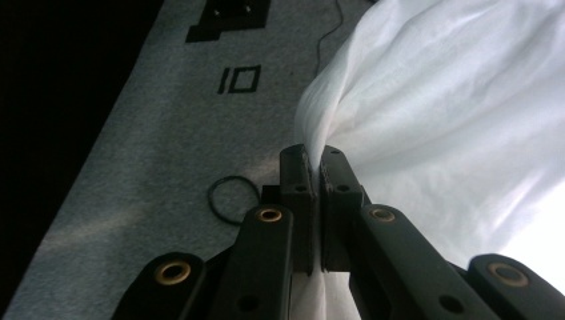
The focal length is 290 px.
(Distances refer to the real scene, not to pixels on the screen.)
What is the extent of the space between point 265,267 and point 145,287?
2.3 cm

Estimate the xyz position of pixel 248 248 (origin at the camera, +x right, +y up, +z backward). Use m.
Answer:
(-0.007, -0.019, -0.063)

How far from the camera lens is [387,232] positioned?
2.65 inches

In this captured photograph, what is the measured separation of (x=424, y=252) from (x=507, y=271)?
0.017 meters

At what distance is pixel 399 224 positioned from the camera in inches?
2.76

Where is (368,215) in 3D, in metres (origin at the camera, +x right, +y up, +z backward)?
(0.022, -0.014, -0.074)

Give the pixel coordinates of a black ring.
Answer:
[233, 199]

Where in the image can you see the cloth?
(455,100)

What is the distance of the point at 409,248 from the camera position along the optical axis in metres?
0.062

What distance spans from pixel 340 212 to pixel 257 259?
30mm

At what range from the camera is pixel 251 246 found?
63mm

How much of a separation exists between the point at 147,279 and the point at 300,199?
0.041 m

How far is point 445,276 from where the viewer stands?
54 mm

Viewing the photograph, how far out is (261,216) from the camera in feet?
0.244

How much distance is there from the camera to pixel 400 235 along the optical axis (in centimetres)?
6.6

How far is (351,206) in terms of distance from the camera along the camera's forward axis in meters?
0.080
